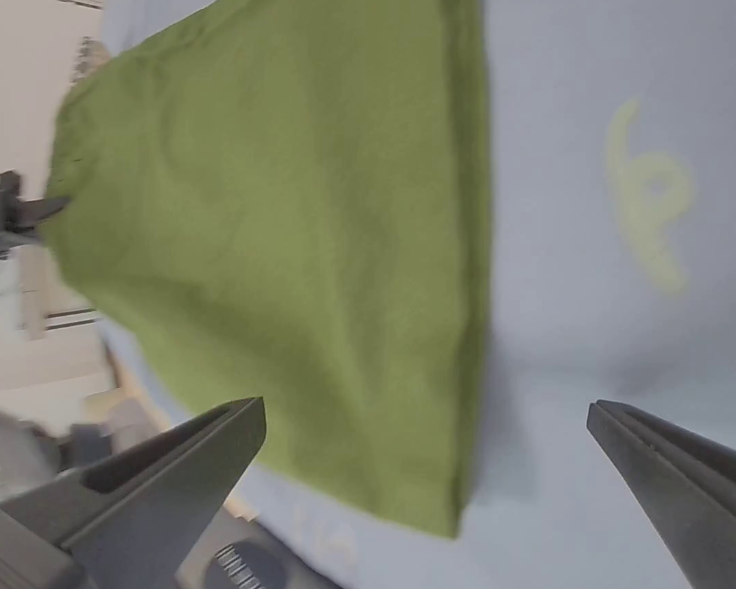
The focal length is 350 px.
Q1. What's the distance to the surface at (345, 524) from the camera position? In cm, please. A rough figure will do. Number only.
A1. 19

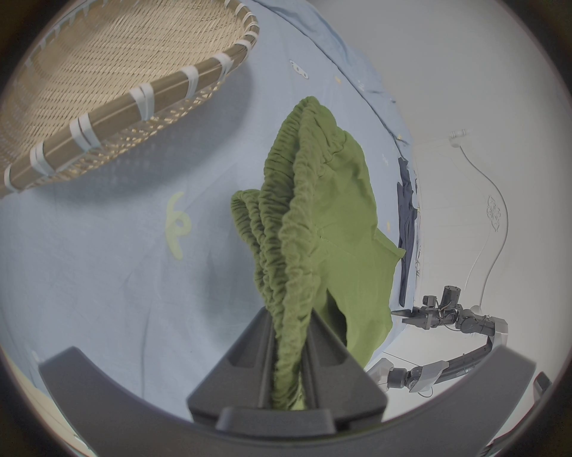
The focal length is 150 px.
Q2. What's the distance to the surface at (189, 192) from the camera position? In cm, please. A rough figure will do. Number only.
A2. 12

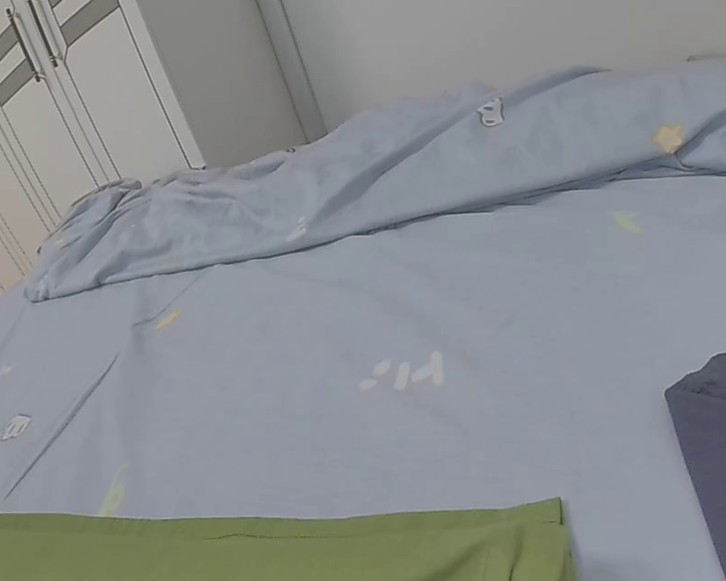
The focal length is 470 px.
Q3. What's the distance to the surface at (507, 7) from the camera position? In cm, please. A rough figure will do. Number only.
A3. 121

